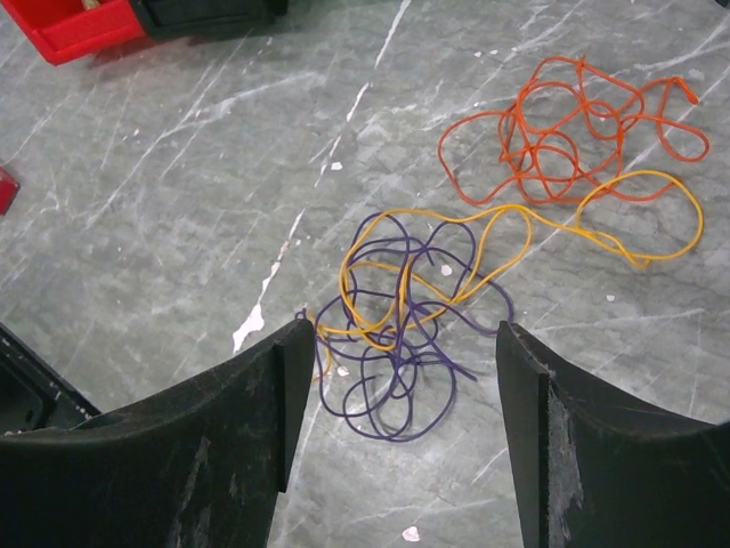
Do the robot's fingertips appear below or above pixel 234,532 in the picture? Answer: In the picture, the robot's fingertips are above pixel 234,532.
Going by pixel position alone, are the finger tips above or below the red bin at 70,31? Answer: The finger tips appear below the red bin at 70,31 in the photo.
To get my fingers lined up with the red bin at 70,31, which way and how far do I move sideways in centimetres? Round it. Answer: The side offset from the fingertips to the red bin at 70,31 works out to 29 centimeters left.
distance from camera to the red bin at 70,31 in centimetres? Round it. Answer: The photo places the red bin at 70,31 at a depth of 41 centimeters.
